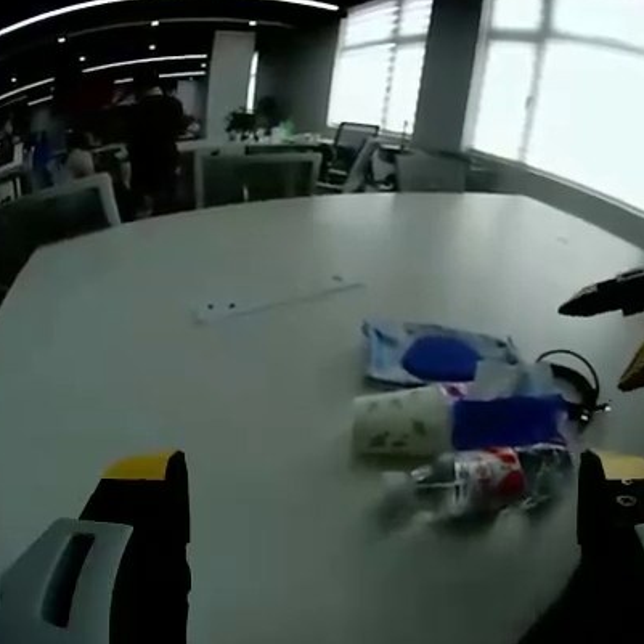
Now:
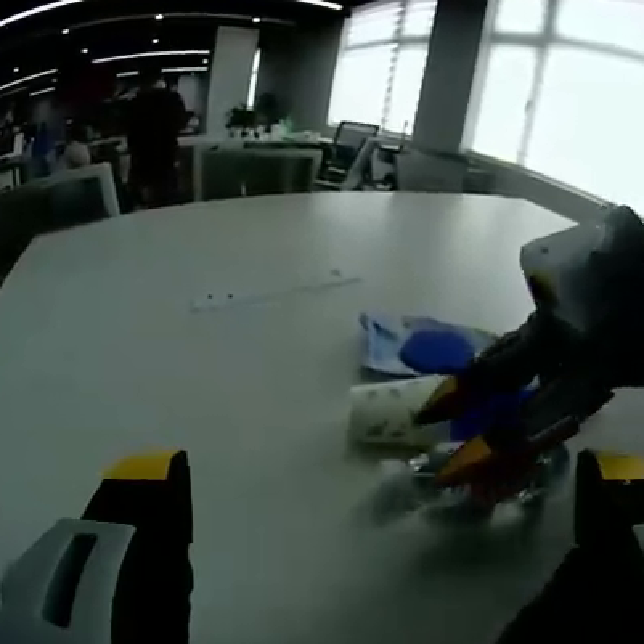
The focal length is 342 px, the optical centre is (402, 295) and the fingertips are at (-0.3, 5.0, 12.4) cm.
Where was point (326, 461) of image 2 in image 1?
[330, 472]
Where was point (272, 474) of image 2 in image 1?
[276, 485]
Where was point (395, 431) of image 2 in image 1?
[397, 441]
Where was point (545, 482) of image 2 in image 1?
[548, 486]
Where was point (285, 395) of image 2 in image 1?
[288, 406]
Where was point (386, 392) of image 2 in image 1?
[387, 403]
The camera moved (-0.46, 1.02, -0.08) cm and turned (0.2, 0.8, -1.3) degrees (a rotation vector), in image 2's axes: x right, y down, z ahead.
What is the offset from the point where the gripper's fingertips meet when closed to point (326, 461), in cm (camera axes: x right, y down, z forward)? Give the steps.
Match in image 1: (330, 472)
Lens distortion: too large to triangulate
Estimated depth ≈ 28.6 cm
Right of the camera ≈ -7.0 cm
Down from the camera ≈ 15.5 cm
From the fingertips = (right, down, depth) − fingertips = (-7.0, 15.5, 28.6) − (-0.3, 5.0, 12.4) = (-6.7, 10.5, 16.2) cm
If I closed now, would that point be between the fingertips? no
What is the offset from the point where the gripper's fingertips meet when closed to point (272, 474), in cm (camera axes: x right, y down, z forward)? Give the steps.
Match in image 1: (276, 485)
Lens distortion: too large to triangulate
Estimated depth ≈ 26.3 cm
Right of the camera ≈ -11.7 cm
Down from the camera ≈ 16.2 cm
From the fingertips = (right, down, depth) − fingertips = (-11.7, 16.2, 26.3) − (-0.3, 5.0, 12.4) = (-11.4, 11.2, 13.9) cm
If I closed now, would that point be between the fingertips? no
